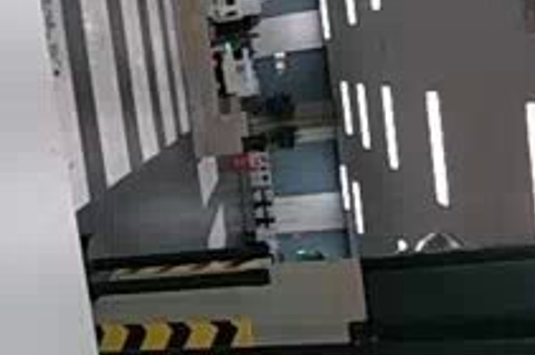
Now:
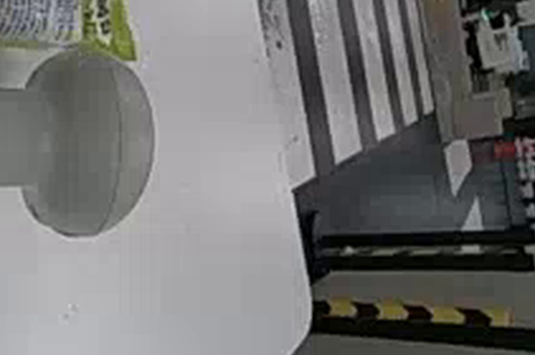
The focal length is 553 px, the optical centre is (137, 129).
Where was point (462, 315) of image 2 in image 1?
[214, 330]
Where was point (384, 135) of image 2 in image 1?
[149, 156]
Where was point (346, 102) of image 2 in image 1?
[117, 126]
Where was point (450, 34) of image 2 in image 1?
[202, 62]
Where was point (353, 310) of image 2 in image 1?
[125, 335]
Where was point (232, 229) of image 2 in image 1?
[27, 342]
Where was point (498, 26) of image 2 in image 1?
[238, 57]
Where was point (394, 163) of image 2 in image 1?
[157, 180]
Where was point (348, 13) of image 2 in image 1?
[120, 42]
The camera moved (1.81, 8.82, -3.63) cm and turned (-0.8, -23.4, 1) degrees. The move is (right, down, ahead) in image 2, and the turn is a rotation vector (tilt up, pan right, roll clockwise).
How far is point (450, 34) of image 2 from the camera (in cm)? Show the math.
Same point in image 1: (202, 62)
Lens distortion: small
With the camera's turn undone = (202, 62) rotated by (0.8, 23.4, -1) degrees = (456, 40)
Parallax in x = 456 - 450 = 6 px, too small to triangulate
Estimated depth: about 648.7 cm
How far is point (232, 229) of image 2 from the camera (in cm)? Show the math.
Same point in image 1: (27, 342)
Lens distortion: small
With the camera's turn undone = (27, 342) rotated by (0.8, 23.4, -1) degrees = (260, 334)
Parallax in y = 334 - 229 = 105 px
Pixels from centre = 334 - 129 = 205 px
Depth = (focal length * move down - pixels from centre * move ahead) / parallax = (553 * 8.82 - 205 * (-3.63)) / 105 = (4877.46 - (-744.15)) / 105 = 5621.61 / 105 = 53.5 cm
